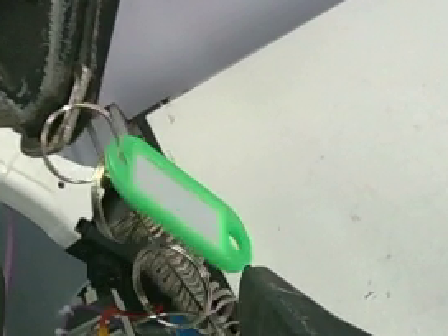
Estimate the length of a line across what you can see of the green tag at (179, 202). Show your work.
Real size: about 1.4 cm
Edges: (161, 227), (197, 180)
Size in pixels = sqrt((197 - 161)^2 + (227 - 180)^2) = 59 px
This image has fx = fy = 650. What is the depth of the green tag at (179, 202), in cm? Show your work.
Distance = focal length * real size / size in pixels = 650 * 1.4 / 59 = 15.4 cm
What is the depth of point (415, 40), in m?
0.714
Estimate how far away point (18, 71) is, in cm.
16.1
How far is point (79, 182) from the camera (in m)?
0.560
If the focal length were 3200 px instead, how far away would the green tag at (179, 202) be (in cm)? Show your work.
Distance = focal length * real size / size in pixels = 3200 * 1.4 / 59 = 75.9 cm
